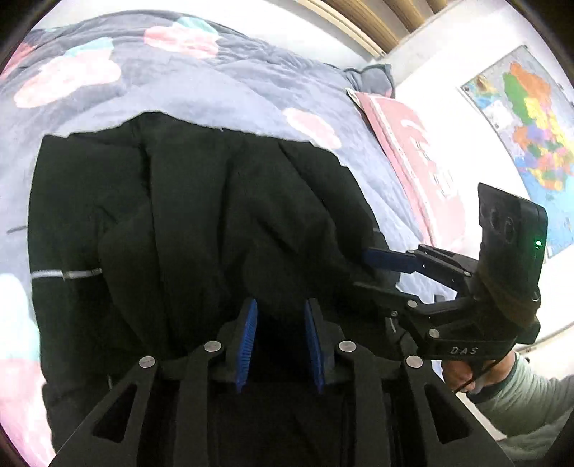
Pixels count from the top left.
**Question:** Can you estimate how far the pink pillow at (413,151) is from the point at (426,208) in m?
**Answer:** 0.212m

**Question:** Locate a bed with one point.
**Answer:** (215,83)

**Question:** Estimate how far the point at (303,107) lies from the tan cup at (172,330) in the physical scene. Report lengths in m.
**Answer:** tan cup not found

